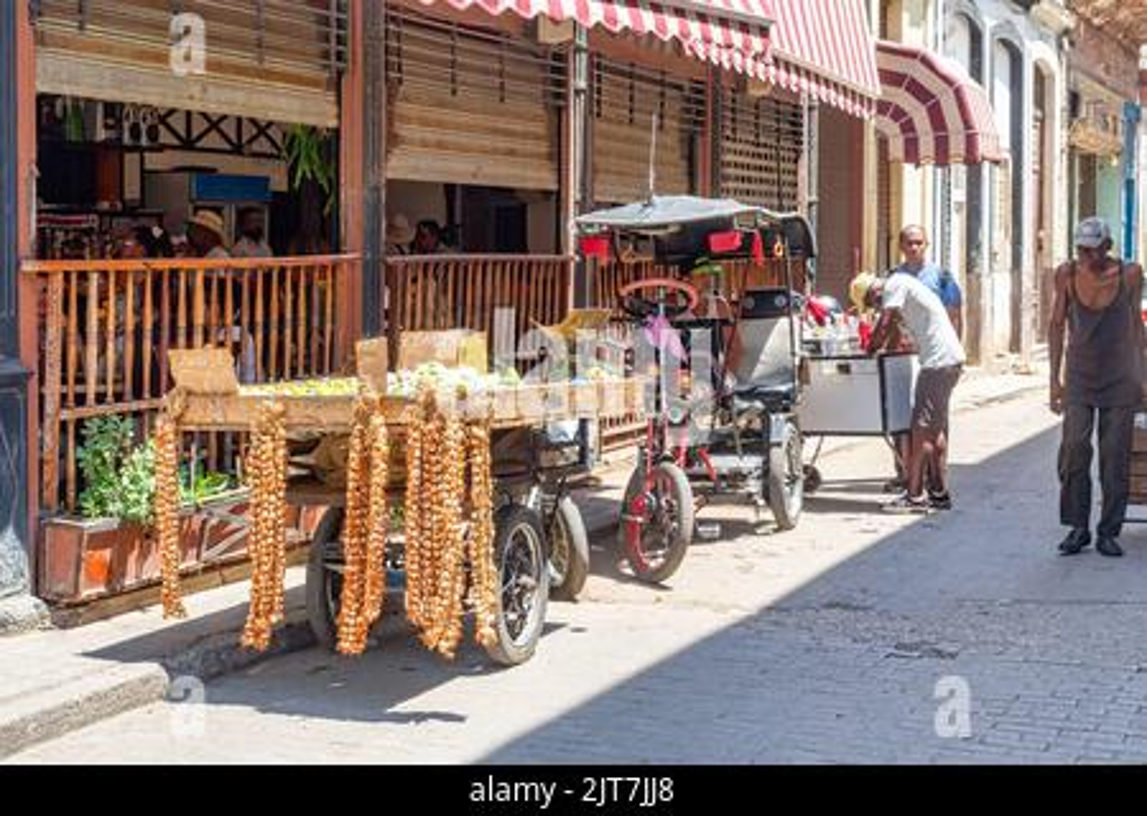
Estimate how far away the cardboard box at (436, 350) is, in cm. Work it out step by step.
Opposite edges: (397, 347), (487, 351)
True size ≈ 37.0 cm
Size in the image = √((487 − 397)² + (351 − 347)²) = 90 px
Focal length ≈ 1770 px
Depth = focal length × true size / size in the image = 1770 × 37.0 / 90 = 727.7 cm
